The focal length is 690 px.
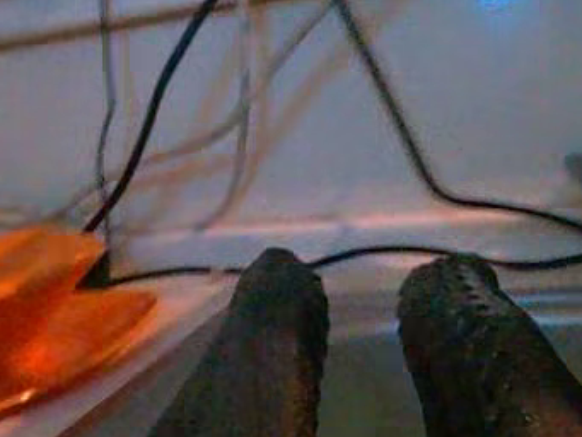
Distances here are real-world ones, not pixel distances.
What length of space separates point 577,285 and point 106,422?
272 millimetres

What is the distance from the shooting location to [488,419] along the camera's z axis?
2.58 inches

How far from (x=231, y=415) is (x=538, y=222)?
410 mm

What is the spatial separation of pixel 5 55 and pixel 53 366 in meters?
0.31

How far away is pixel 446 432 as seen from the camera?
7.3 centimetres

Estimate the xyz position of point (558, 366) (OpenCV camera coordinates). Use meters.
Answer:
(0.029, 0.016, 0.071)

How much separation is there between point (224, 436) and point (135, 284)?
0.48 meters

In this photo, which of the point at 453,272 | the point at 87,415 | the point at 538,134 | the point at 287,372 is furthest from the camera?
the point at 538,134

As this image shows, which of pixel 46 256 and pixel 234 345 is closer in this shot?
pixel 234 345

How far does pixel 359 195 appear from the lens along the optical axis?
49.2 cm

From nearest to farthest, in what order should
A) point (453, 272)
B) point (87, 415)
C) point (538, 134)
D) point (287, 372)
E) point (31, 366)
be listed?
point (287, 372), point (453, 272), point (87, 415), point (31, 366), point (538, 134)

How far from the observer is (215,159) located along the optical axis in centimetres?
51.9

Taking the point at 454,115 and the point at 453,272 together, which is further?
the point at 454,115

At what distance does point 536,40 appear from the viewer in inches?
16.92

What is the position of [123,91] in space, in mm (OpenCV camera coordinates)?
(-127, -96, 525)

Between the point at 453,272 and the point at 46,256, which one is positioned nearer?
the point at 453,272

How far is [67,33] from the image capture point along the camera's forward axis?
1.754 feet

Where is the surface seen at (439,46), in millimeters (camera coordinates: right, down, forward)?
(98, -113, 449)

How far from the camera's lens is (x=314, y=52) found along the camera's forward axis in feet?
1.55

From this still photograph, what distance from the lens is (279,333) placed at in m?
0.08

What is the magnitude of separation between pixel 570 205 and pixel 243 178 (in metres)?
0.23

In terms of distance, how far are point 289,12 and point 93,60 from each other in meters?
0.16

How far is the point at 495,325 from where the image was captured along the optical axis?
3.00 inches
